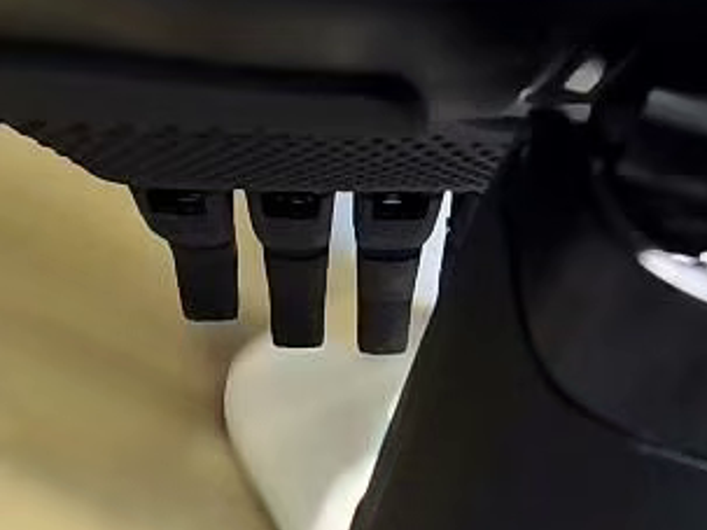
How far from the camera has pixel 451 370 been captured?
65 millimetres

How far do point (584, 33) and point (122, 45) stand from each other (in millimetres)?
34

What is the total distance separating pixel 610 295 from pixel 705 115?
0.047ft

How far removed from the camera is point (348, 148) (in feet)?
0.267

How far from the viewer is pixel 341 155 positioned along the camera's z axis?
0.083m

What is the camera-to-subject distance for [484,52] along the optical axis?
0.053m

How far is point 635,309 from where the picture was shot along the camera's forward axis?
52 millimetres

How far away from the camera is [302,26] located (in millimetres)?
51

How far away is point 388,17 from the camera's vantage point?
0.164 feet

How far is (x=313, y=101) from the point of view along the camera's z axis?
0.060 meters

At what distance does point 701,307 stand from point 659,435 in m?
0.011

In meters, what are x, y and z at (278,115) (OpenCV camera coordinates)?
(-0.006, -0.013, 0.062)

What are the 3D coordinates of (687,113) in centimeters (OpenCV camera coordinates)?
(2.4, -1.1, 5.2)

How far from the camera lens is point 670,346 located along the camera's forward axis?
5.2 centimetres

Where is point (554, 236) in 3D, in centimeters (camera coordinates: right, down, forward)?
(1.6, -0.2, 5.5)
